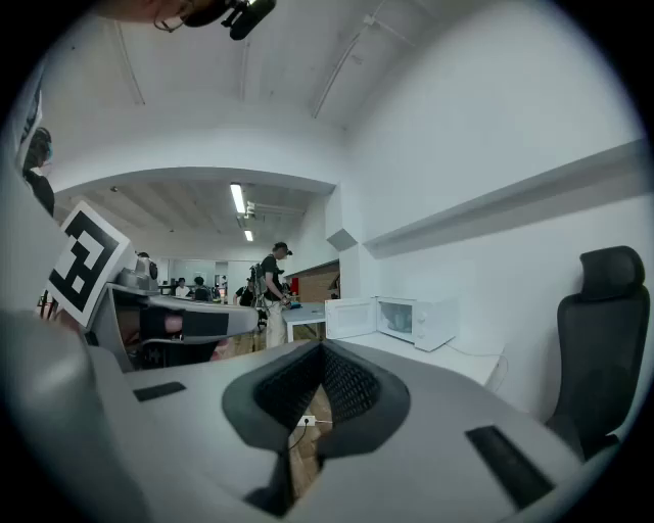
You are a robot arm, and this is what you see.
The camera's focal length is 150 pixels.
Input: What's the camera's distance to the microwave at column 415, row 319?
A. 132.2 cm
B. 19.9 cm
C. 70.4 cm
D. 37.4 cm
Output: C
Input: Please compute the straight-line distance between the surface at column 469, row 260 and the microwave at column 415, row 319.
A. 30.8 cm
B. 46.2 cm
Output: B
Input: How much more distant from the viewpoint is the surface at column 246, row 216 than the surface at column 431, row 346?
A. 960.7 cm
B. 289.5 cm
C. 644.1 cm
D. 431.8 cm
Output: B
